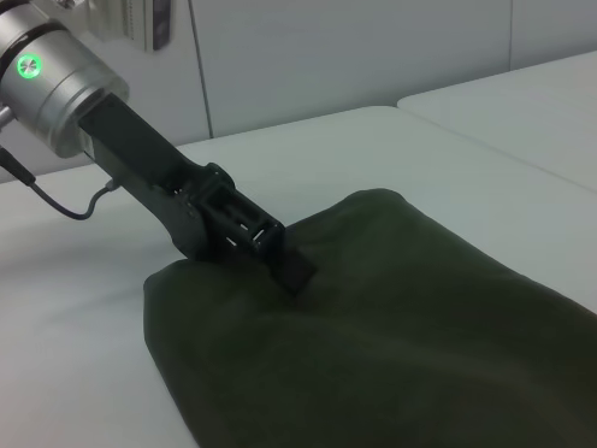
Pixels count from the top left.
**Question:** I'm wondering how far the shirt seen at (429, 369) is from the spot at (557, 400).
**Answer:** Roughly 2.4 inches in a straight line.

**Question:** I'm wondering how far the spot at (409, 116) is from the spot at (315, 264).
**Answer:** Roughly 13.6 inches in a straight line.

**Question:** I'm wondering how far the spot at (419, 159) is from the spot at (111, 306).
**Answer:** Roughly 12.2 inches in a straight line.

